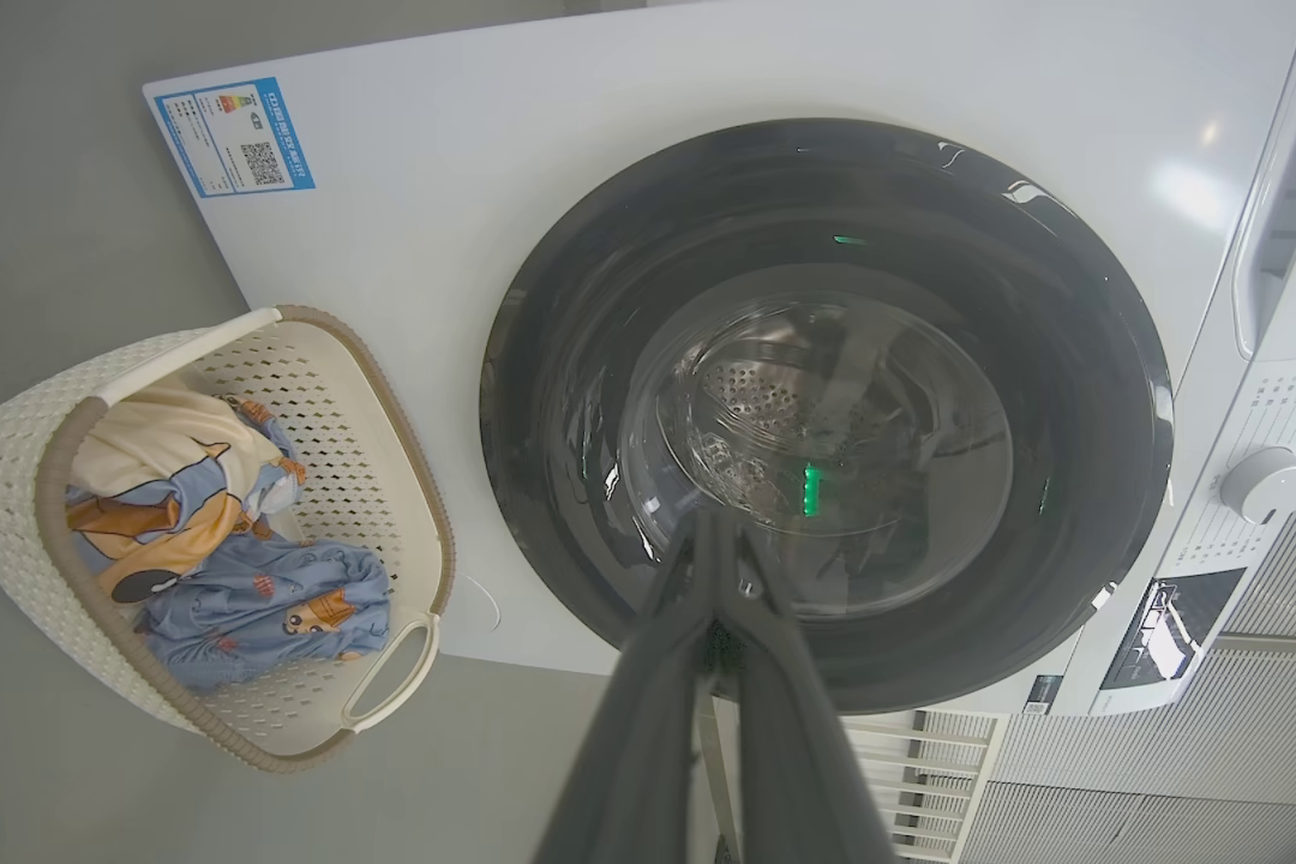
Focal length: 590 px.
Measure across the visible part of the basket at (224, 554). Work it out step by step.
Actual size: about 27.0 cm
Endpoints: (115, 351), (332, 753)
Size in pixels = sqrt((332 - 115)^2 + (753 - 351)^2) = 457 px
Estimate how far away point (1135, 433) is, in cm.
32.7
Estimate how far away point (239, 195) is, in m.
0.361
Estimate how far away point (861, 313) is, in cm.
36.1
